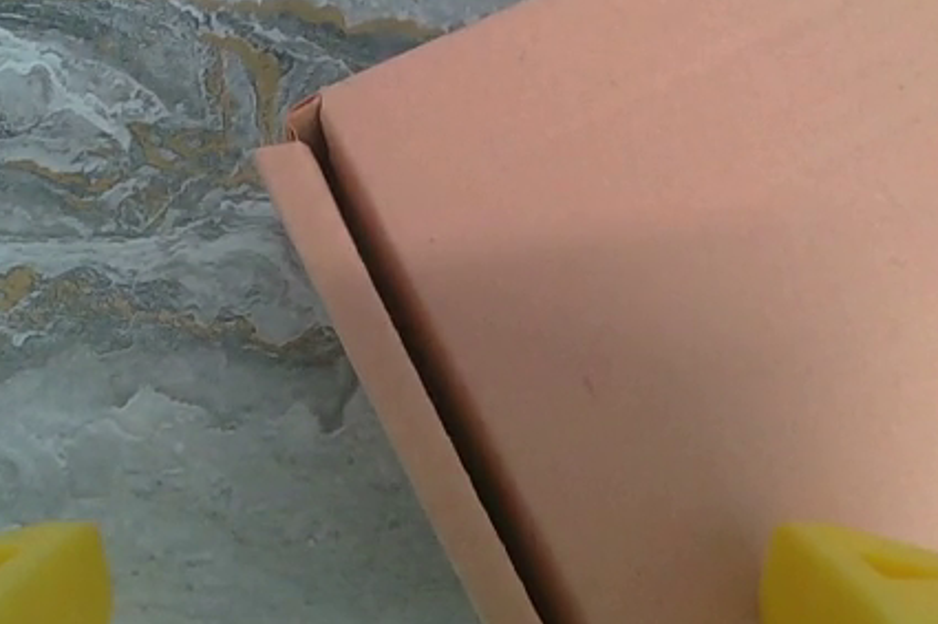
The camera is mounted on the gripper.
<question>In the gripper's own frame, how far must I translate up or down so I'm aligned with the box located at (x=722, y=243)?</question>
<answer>Up: 0.028m.</answer>
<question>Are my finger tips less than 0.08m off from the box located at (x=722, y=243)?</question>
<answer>Yes.</answer>
